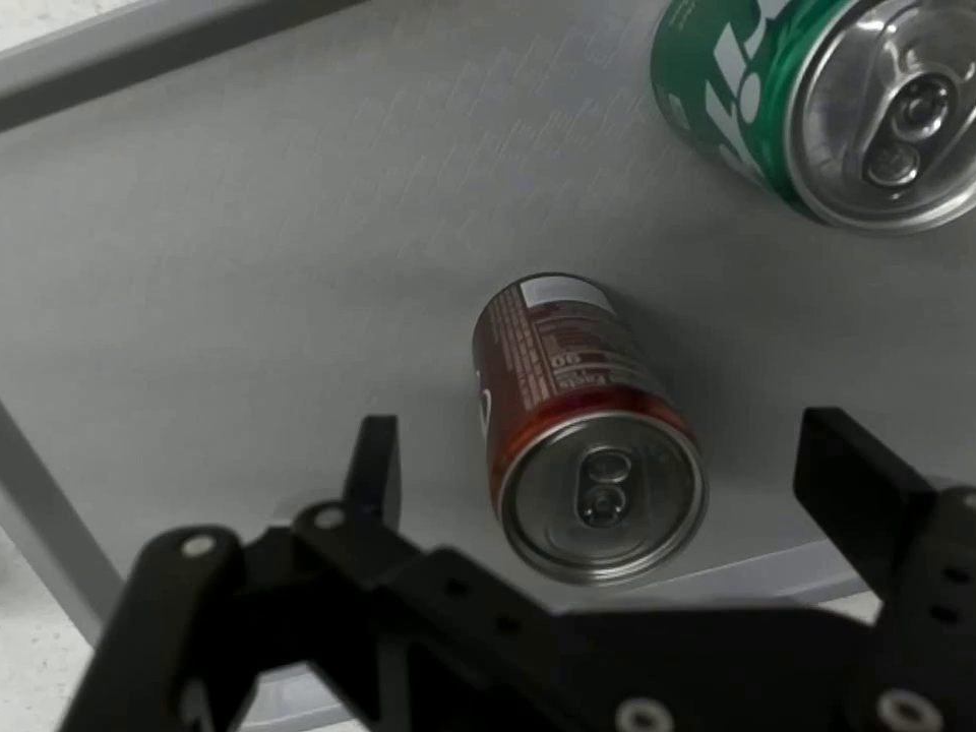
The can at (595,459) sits 187 mm from the camera.
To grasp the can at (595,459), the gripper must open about 53 mm.
